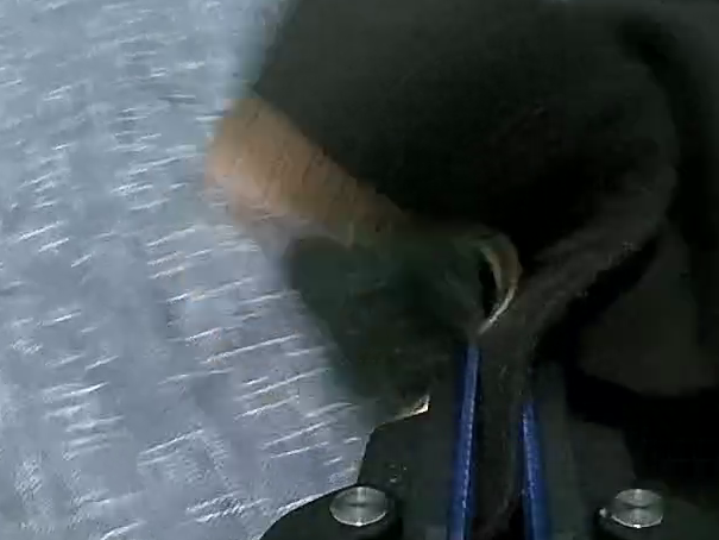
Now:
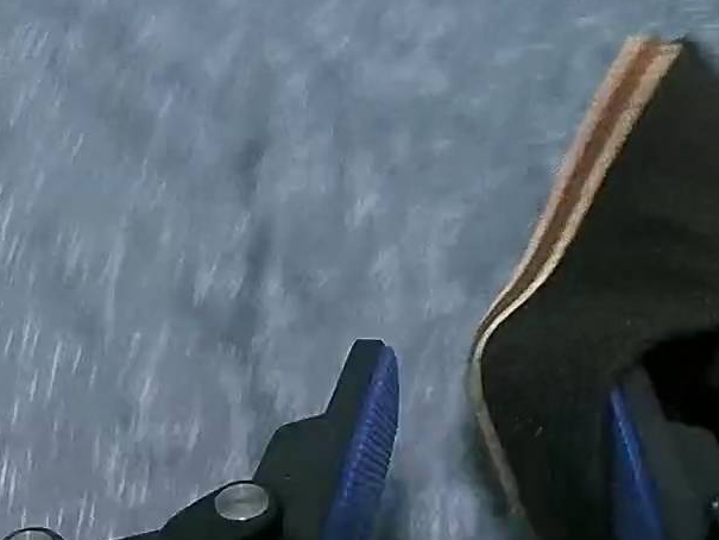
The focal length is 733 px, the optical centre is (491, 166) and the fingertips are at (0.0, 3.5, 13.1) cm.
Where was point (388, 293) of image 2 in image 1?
[39, 500]
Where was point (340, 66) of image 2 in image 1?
out of view
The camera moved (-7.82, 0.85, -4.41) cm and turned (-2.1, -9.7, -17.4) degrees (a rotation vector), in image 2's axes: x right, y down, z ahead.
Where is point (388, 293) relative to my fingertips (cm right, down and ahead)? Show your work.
Same point in image 1: (39, 500)
Lens distortion: too large to triangulate
Depth ~ 20.9 cm
Right of the camera = (x - centre x) * depth / focal length = (388 - 491) * 20.9 / 733 = -2.9 cm
Down from the camera = (y - centre y) * depth / focal length = (293 - 166) * 20.9 / 733 = 3.6 cm
Offset = (right, down, depth) - fingertips = (-2.9, 3.6, 20.9) - (0.0, 3.5, 13.1) = (-2.9, 0.1, 7.8) cm
Between the fingers? no
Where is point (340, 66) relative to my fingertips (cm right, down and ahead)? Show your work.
Same point in image 1: out of view, so can't triangulate
Depth ~ 25.3 cm
Right of the camera = (x - centre x) * depth / focal length = (340 - 491) * 25.3 / 733 = -5.2 cm
Down from the camera = (y - centre y) * depth / focal length = (66 - 166) * 25.3 / 733 = -3.5 cm
Offset = (right, down, depth) - fingertips = (-5.2, -3.5, 25.3) - (0.0, 3.5, 13.1) = (-5.2, -7.0, 12.2) cm
Between the fingers? no
